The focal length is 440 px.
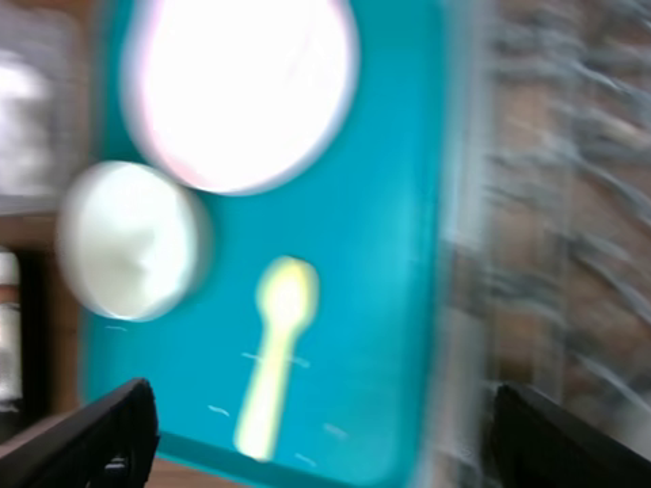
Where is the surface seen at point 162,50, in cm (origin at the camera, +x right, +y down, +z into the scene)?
(-13.9, -16.4, 37.0)

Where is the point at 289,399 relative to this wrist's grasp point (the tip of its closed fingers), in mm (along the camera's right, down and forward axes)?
(-27, 84, 241)

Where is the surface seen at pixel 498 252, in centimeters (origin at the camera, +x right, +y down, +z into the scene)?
(11.1, 0.6, 28.3)

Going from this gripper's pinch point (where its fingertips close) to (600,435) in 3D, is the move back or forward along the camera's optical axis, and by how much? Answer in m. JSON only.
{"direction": "back", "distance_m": 0.026}

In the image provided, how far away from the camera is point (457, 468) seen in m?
0.290

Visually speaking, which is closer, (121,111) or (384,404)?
(384,404)

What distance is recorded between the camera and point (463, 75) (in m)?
0.292

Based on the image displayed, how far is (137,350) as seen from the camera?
394 mm

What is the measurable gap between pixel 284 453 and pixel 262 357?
0.075 metres

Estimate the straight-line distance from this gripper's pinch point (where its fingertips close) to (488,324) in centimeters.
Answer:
21.8

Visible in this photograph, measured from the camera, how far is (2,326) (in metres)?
0.447

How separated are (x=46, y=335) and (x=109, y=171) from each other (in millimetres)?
189

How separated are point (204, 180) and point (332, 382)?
7.28 inches

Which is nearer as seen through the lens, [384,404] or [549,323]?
[549,323]

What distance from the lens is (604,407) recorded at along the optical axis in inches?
10.29

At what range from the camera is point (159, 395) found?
386 millimetres

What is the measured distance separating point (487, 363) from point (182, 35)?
0.349 m

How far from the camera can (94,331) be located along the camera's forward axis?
1.361 ft

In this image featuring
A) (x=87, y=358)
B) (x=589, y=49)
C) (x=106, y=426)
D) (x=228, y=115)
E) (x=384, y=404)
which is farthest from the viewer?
(x=87, y=358)

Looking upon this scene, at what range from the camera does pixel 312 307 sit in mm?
329

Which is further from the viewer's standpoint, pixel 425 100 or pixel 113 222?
pixel 113 222

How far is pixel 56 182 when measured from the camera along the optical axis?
15.95 inches

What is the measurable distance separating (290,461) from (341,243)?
0.172 metres

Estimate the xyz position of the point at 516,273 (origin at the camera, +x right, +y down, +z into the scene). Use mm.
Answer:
(121, 18, 279)

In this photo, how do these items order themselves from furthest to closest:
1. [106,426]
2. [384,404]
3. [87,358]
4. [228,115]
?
[87,358] > [228,115] > [384,404] > [106,426]

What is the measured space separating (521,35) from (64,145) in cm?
39.0

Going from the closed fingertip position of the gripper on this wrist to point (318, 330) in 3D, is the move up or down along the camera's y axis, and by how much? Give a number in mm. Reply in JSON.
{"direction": "down", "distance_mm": 30}
